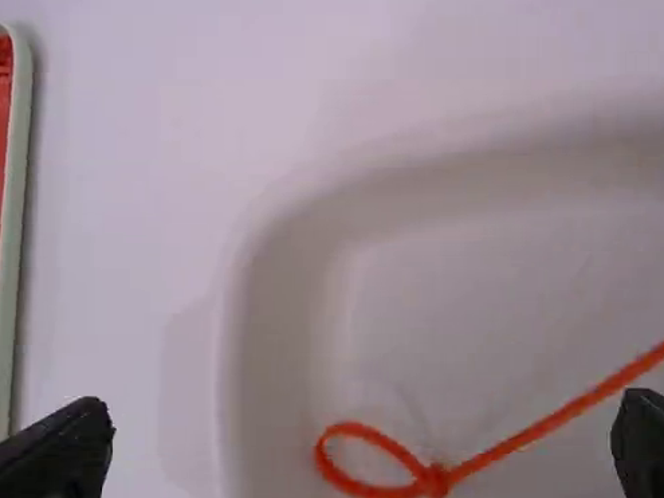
[request] Where's the orange-red strap at (432, 479) relative to the claw, left or right?
[reply] Right.
[request] how much up/down does the arm need to go, in the gripper's frame, to face the orange-red strap at (432, 479) straight on
[reply] 75 mm down.
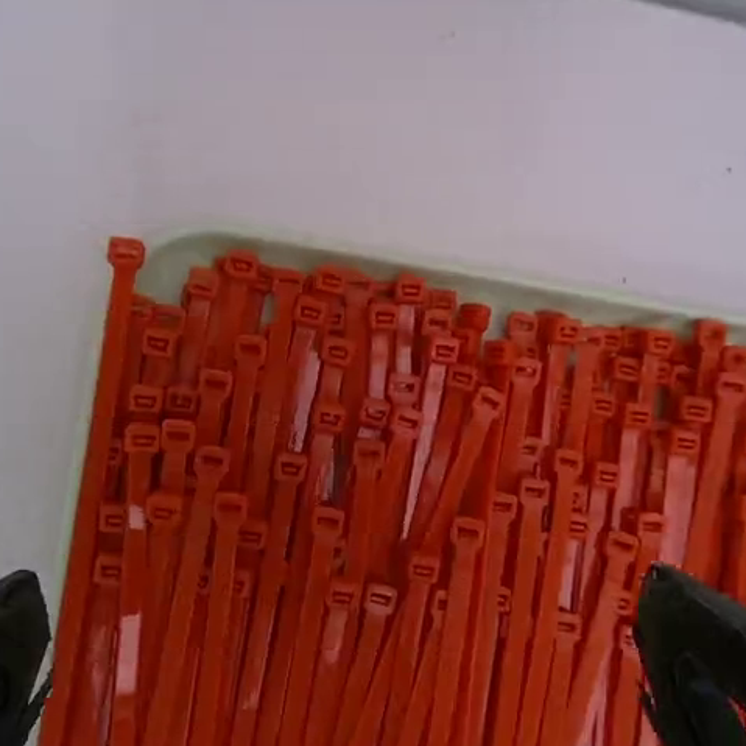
[request] Where's the orange-red strap at (128, 253) relative to the claw, left or right?
[reply] Left.
[request] how much up/down does the arm need to go, in the gripper's frame, to face the orange-red strap at (128, 253) straight on
[reply] 29 mm up.
